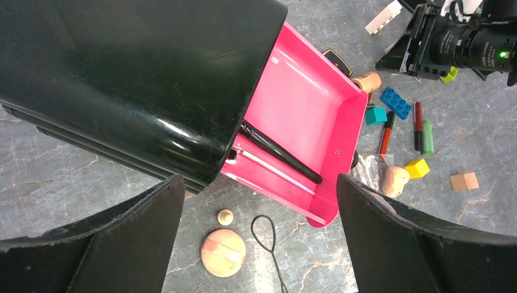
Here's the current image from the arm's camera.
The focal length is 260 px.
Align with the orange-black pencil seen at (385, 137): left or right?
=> Confirmed: right.
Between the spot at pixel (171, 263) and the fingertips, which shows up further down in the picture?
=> In the picture, the spot at pixel (171, 263) appears further down.
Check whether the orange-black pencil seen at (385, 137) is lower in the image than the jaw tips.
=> Nope.
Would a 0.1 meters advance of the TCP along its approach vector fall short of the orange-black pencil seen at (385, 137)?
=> Yep
